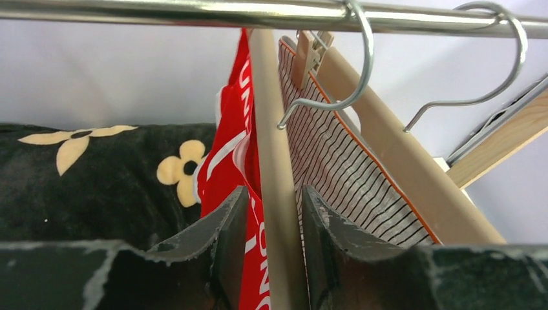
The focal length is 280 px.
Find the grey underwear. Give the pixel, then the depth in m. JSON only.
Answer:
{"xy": [342, 168], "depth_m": 0.216}

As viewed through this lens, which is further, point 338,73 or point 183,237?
point 338,73

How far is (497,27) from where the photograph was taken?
0.12 m

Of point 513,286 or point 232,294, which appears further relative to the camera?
point 232,294

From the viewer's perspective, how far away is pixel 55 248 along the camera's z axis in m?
0.04

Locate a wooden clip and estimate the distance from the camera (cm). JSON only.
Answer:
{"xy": [311, 52], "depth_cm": 22.9}

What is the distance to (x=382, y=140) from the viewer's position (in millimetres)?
198

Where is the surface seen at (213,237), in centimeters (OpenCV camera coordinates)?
(-1.9, 2.4, 8.2)

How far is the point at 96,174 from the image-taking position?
397 millimetres

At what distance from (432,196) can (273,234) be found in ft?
0.34

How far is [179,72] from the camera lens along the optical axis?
0.47 meters

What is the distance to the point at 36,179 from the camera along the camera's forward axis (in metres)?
0.38

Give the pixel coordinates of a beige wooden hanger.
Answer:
(274,143)

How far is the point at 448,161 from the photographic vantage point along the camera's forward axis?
3.038 feet

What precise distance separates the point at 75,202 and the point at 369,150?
15.30 inches

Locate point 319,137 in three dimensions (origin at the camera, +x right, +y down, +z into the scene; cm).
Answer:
(3.5, -1.6, 23.9)

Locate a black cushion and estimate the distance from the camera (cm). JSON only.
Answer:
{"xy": [77, 187], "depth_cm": 38.2}

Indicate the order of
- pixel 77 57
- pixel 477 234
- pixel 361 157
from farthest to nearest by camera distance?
pixel 77 57, pixel 361 157, pixel 477 234

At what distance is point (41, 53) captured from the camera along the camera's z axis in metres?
0.39

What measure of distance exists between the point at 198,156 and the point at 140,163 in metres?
0.09

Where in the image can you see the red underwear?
(229, 148)

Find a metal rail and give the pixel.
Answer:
(161, 10)

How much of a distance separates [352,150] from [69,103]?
0.48 m
